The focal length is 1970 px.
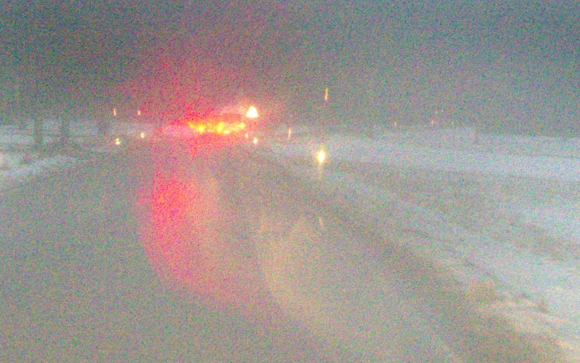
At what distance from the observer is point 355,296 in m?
17.3

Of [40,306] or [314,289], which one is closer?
[40,306]

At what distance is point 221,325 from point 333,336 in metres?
1.41

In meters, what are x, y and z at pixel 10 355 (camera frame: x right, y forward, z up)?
(-1.84, 13.00, -1.14)

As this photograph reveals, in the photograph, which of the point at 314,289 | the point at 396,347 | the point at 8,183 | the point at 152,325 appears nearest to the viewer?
the point at 396,347

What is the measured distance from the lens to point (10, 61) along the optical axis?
1900 inches

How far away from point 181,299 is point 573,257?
9629 mm

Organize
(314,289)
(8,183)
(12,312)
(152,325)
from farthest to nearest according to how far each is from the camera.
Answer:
(8,183) → (314,289) → (12,312) → (152,325)

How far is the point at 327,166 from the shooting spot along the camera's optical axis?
4845cm

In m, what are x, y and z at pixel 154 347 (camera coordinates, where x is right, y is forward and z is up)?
(-0.92, 13.45, -1.12)

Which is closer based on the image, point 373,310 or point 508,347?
point 508,347

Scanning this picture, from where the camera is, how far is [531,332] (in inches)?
564

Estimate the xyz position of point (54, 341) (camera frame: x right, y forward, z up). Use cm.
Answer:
(-161, 1345, -108)

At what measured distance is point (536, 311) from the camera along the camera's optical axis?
52.8 feet

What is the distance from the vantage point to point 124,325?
48.0 ft

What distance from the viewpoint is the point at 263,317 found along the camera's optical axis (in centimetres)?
1546

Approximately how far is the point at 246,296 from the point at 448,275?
309 cm

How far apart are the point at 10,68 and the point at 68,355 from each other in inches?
1414

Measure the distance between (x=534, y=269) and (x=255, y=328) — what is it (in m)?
8.33

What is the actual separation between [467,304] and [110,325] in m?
3.32

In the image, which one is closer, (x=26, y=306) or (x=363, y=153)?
(x=26, y=306)

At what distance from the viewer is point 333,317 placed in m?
15.2

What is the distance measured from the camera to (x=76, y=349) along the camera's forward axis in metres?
13.2
